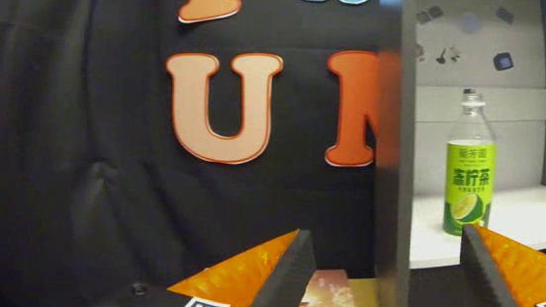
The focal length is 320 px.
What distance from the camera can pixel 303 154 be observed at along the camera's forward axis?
0.779 m

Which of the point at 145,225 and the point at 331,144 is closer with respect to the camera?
the point at 331,144

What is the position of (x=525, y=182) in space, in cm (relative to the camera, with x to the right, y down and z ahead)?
(51.2, 9.8, 51.0)

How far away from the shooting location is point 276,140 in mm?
791

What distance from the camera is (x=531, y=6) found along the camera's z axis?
1.459ft

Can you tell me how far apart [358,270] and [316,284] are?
0.773 ft

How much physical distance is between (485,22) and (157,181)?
99.6 cm

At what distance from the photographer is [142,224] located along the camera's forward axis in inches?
37.54

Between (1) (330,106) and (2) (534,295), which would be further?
(1) (330,106)

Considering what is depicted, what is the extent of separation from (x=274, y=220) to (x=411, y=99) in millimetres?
652

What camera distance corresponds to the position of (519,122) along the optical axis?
1.607ft

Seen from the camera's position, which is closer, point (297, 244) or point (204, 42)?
point (297, 244)

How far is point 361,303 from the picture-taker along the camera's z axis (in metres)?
0.683

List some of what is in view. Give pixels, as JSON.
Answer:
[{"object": "small grey cabinet", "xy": [398, 125]}]

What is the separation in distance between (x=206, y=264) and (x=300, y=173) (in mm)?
498

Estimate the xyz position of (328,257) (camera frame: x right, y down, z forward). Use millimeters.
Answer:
(129, 325, 821)

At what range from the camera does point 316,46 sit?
2.397 ft

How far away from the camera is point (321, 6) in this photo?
28.25 inches
